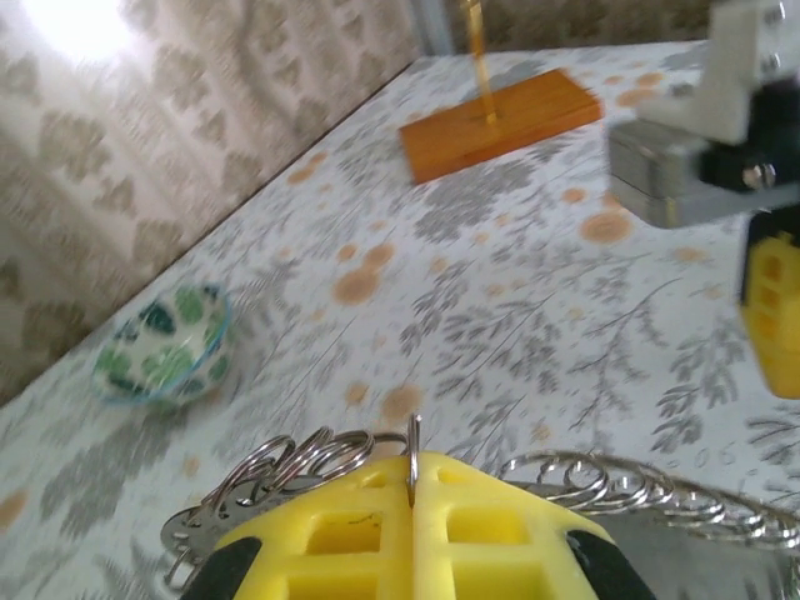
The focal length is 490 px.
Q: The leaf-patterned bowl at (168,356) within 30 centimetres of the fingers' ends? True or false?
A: False
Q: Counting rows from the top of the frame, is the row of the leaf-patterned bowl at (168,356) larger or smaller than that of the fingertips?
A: Smaller
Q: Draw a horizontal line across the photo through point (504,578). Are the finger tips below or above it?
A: Above
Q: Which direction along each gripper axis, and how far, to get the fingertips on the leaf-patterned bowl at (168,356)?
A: Left 21.5 centimetres; down 16.4 centimetres; forward 30.0 centimetres
